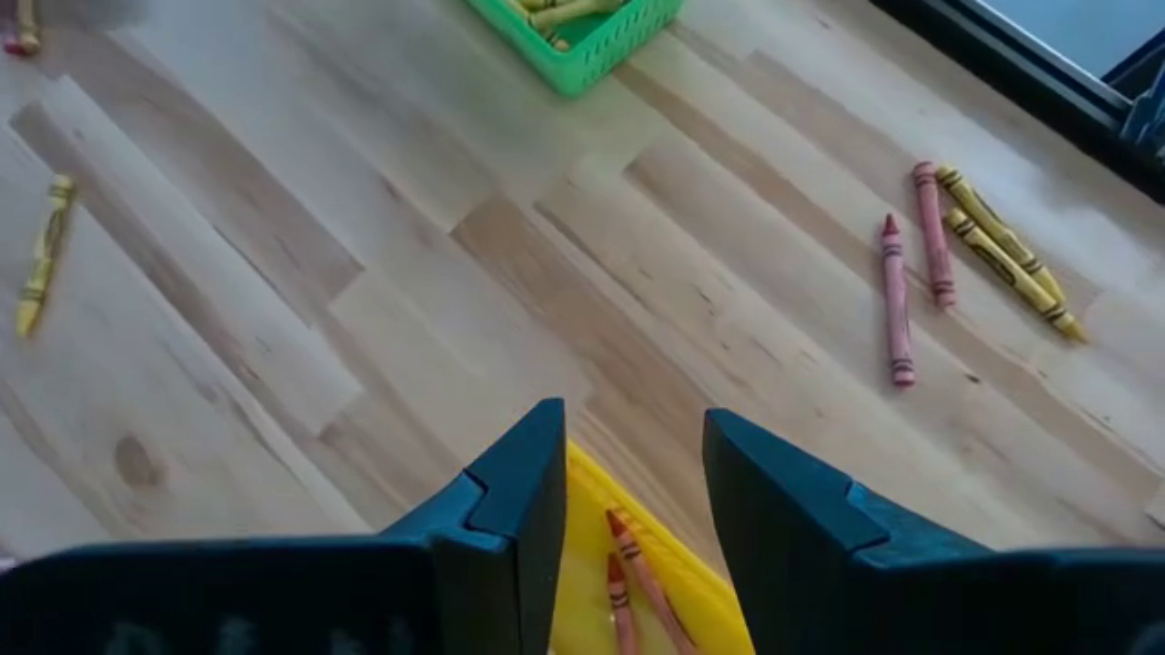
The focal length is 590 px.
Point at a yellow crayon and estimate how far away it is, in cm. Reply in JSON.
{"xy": [1049, 308], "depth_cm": 29.9}
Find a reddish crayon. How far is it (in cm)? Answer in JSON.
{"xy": [923, 171], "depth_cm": 31.8}
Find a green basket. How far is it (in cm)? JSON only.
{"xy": [605, 35], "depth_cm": 29.2}
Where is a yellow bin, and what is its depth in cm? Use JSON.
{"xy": [698, 590], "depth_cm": 27.3}
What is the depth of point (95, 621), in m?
0.04
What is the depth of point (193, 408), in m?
0.31
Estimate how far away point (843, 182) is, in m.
0.32
